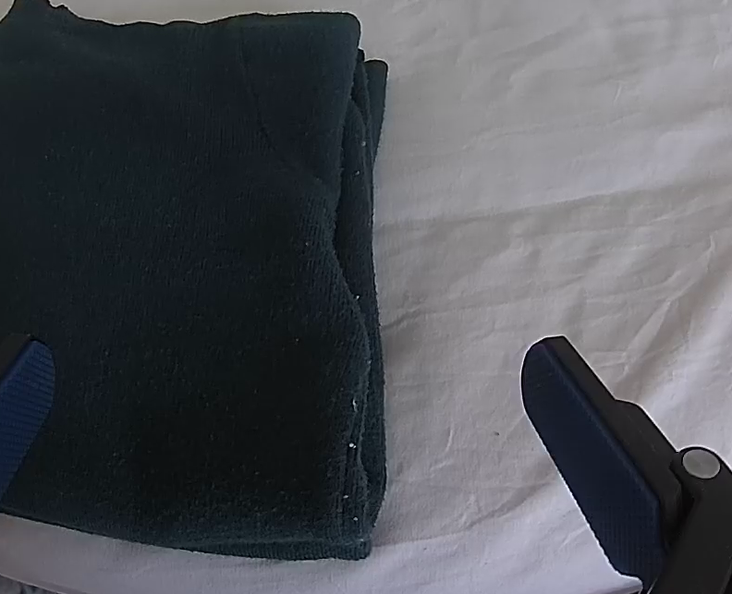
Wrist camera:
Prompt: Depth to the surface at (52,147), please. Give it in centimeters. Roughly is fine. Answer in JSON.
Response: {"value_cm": 22}

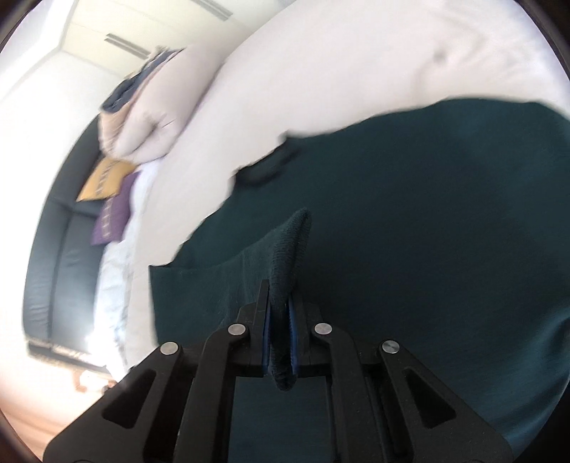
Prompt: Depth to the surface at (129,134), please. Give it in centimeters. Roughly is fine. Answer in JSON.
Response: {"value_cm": 71}

